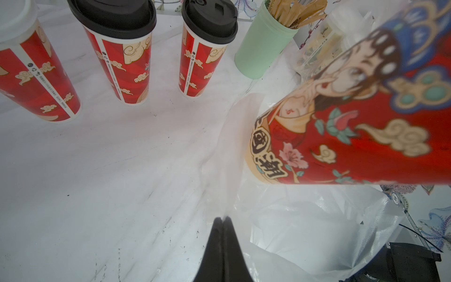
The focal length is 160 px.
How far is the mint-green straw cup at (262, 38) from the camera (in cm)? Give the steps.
Physical size ≈ 14.4 cm
Edges: (238, 68), (277, 20)
Apparent size = √((277 - 238)² + (68 - 20)²) = 62 px
Depth = focal length · physical size / apparent size = 160 · 14.4 / 62 = 37.2 cm
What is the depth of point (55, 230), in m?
0.220
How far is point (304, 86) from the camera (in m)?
0.123
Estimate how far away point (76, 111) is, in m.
0.267
